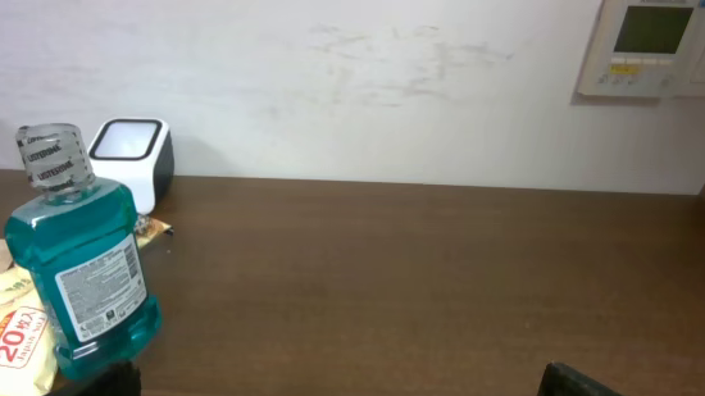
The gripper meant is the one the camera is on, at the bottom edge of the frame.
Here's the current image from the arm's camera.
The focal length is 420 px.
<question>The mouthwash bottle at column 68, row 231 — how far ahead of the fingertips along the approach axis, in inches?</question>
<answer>approximately 5.9 in</answer>
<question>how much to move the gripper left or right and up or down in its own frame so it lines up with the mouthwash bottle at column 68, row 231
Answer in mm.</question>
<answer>161 mm left and 32 mm down</answer>
